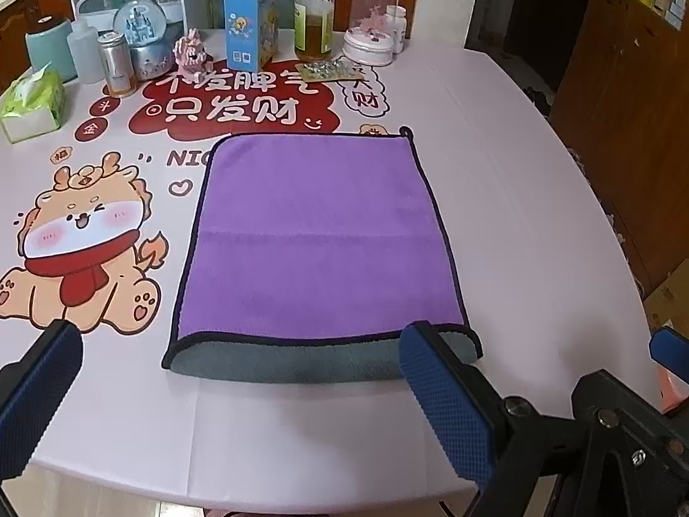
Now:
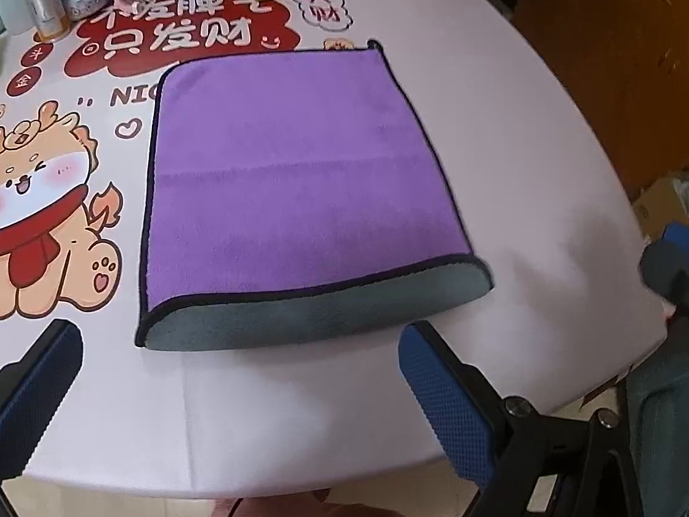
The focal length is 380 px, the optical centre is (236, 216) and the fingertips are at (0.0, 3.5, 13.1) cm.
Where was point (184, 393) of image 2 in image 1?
[196, 413]
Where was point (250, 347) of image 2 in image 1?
[261, 382]
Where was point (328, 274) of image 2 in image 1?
[336, 330]
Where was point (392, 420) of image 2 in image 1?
[382, 460]
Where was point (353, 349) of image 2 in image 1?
[353, 395]
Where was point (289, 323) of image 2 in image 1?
[298, 366]
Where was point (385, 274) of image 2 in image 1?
[386, 334]
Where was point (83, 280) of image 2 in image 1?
[125, 308]
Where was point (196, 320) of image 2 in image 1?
[217, 353]
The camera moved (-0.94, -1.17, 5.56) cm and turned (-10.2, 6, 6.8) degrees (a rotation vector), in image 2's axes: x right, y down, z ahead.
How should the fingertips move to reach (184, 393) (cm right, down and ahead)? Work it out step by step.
Match in image 1: (196, 413)
Lens distortion: too large to triangulate
Depth by eye ≈ 25.8 cm
Right of the camera ≈ -3.9 cm
Down from the camera ≈ 13.1 cm
Offset = (right, down, depth) − fingertips = (-3.9, 13.1, 25.8) − (0.0, 3.5, 13.1) = (-3.9, 9.6, 12.7) cm
If I closed now, would that point be between the fingertips? no
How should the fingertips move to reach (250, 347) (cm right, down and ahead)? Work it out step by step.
Match in image 1: (261, 382)
Lens distortion: too large to triangulate
Depth by eye ≈ 27.3 cm
Right of the camera ≈ 1.0 cm
Down from the camera ≈ 9.8 cm
Offset = (right, down, depth) − fingertips = (1.0, 9.8, 27.3) − (0.0, 3.5, 13.1) = (1.0, 6.3, 14.2) cm
If I closed now, would that point be between the fingertips? no
